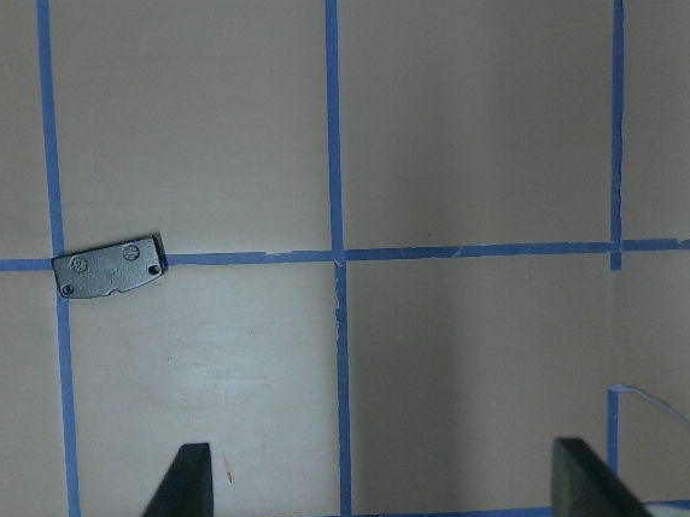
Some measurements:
depth to the point at (538,187): 48.8 centimeters
the point at (31,107) depth: 46.4 centimeters
the point at (582,306) depth (from camera): 49.8 centimeters
3D distance between the point at (582,306) and the point at (367,51): 29.0 centimeters
the point at (538,187) to the point at (31,107) dist: 43.7 centimeters
the point at (256,435) z distance from camera: 49.6 centimeters
the point at (91,397) depth value: 48.7 centimeters
the point at (5,394) z distance from camera: 48.4 centimeters
